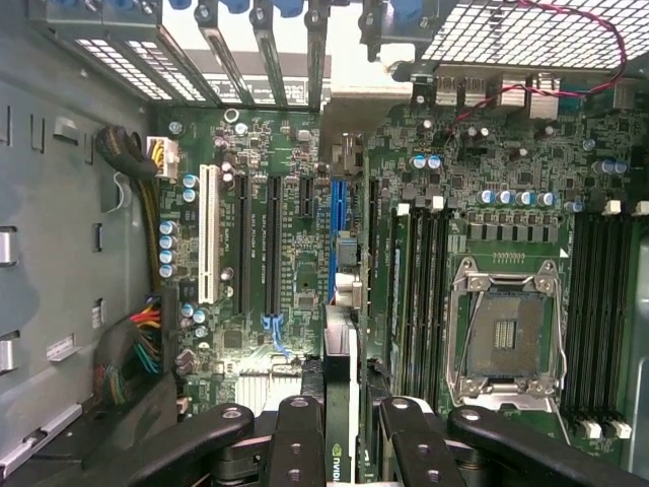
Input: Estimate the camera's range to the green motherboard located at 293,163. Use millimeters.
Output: 258
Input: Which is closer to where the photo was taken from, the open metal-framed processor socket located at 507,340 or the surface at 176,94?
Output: surface at 176,94
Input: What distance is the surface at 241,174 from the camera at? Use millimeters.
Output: 256
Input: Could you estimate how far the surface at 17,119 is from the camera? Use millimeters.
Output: 143
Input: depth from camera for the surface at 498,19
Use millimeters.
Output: 172
